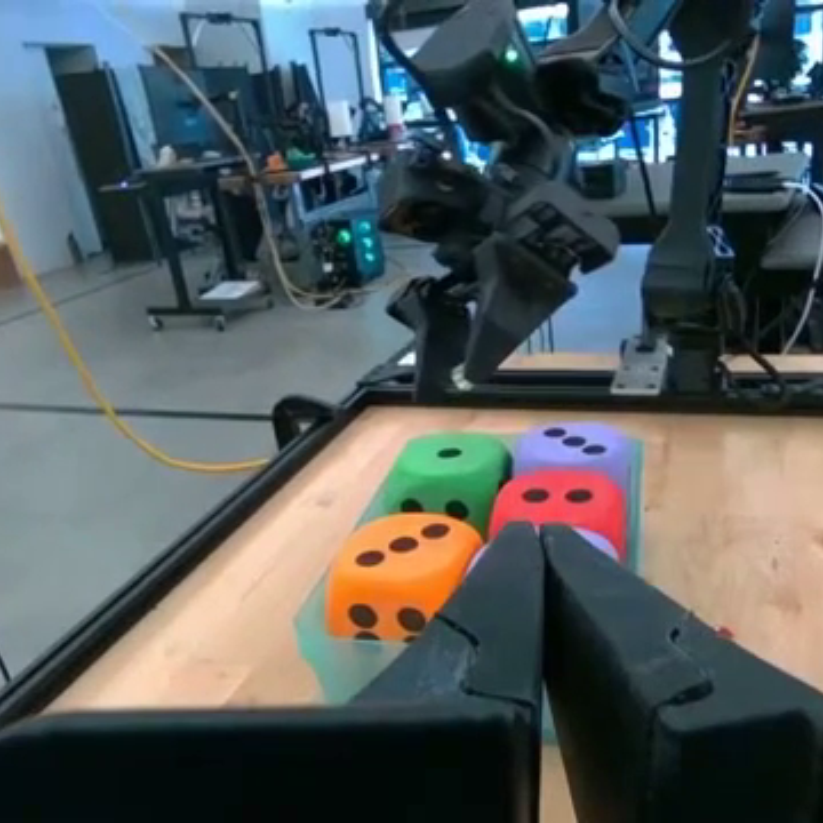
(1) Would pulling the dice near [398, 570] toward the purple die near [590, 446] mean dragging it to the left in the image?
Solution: No.
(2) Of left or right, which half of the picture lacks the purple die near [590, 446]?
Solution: Left.
